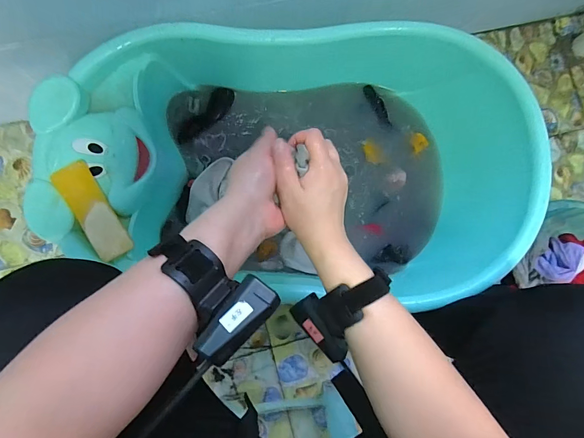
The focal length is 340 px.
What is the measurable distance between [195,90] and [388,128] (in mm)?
401

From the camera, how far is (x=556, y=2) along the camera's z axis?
2.512ft

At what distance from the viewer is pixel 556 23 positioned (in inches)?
32.93

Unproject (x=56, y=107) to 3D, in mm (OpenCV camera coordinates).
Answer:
(-361, -171, 520)

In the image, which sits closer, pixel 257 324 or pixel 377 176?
pixel 257 324

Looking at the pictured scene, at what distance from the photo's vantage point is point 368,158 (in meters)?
0.687

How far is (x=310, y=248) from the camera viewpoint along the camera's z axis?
0.323 m

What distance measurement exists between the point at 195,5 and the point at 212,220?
0.469 meters

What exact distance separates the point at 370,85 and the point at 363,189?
21.7 cm

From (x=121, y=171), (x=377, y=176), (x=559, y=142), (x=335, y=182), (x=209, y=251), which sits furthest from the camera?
(x=559, y=142)

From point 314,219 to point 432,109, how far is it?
0.488 m

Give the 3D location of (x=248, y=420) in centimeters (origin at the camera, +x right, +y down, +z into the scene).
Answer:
(-5.0, 22.9, 38.6)

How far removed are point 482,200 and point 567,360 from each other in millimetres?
331

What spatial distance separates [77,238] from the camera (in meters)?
0.512

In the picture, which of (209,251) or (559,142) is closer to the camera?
(209,251)

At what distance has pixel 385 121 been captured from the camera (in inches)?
27.95

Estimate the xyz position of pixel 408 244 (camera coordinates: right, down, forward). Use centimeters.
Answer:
(23.2, 5.0, 67.3)

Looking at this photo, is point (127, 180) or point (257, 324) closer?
point (257, 324)

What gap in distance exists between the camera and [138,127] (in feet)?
1.755

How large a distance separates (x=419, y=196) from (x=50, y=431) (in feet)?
2.220

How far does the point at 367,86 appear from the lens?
0.696m

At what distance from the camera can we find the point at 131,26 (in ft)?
1.864

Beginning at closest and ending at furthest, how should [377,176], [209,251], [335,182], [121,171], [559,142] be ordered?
1. [209,251]
2. [335,182]
3. [121,171]
4. [377,176]
5. [559,142]
